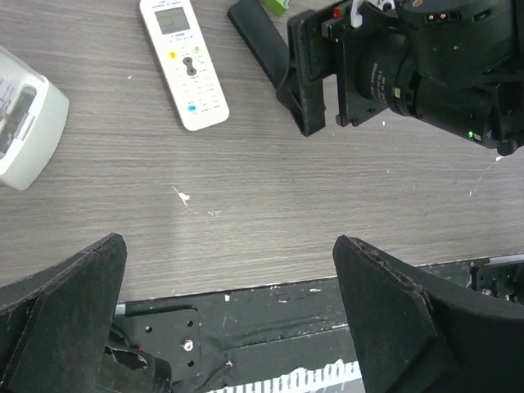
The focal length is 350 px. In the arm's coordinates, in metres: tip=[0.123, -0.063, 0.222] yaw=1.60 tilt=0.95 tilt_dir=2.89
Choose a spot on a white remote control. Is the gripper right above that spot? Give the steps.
White remote control: pixel (181, 51)
Where the gripper would land: (159, 221)
Gap right in the picture ≈ 0.016 m
Gap up in the picture ≈ 0.163 m
Picture right, in the arm's axes = (cos(yaw), sin(yaw)) = (cos(1.60), sin(1.60)) = (-0.029, 1.000)
Picture up, in the arm's axes = (-sin(yaw), cos(yaw)) = (-1.000, -0.029)
Move = gap right × picture right + gap up × picture up = 0.016 × (-0.029, 1.000) + 0.163 × (-1.000, -0.029) = (-0.163, 0.011) m
New position = tip + move = (0.123, -0.063) + (-0.163, 0.011) = (-0.040, -0.052) m
Distance to move = √((-0.163)² + 0.011²) = 0.163 m
Lined up (within 0.02 m)? 0.163 ≥ 0.02, so no
